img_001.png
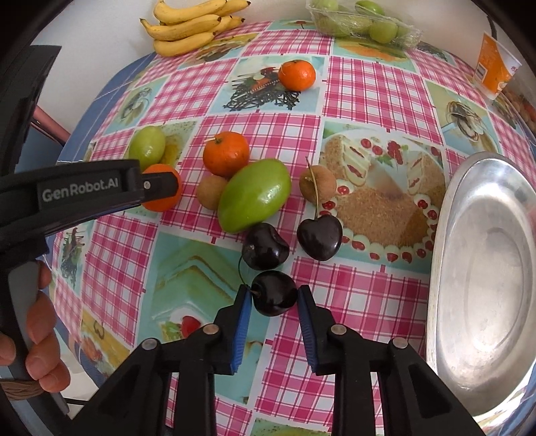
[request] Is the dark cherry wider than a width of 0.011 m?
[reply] yes
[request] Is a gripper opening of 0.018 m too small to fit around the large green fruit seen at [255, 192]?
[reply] yes
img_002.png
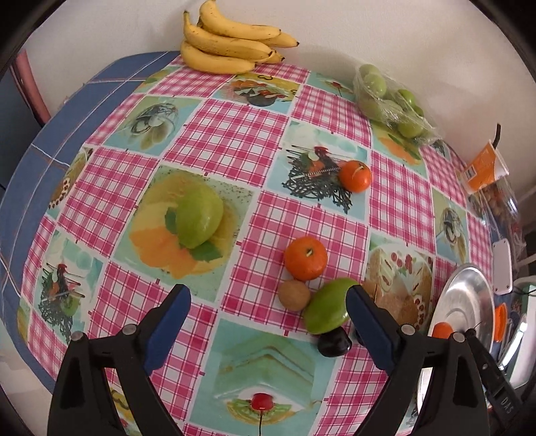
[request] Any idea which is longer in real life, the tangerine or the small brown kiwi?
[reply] the tangerine
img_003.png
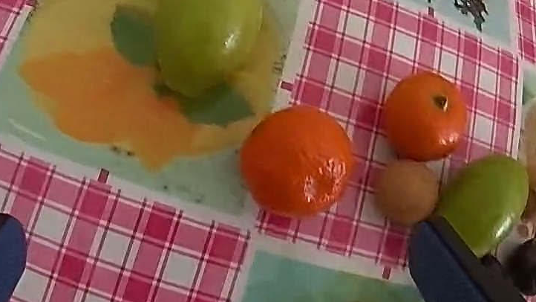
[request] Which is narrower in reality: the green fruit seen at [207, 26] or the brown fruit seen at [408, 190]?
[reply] the brown fruit
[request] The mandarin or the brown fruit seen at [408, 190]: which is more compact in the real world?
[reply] the brown fruit
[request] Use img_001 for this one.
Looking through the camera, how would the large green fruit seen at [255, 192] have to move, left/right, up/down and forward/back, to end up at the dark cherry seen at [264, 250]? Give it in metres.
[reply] 0.005 m to the right, then 0.033 m down, then 0.002 m forward
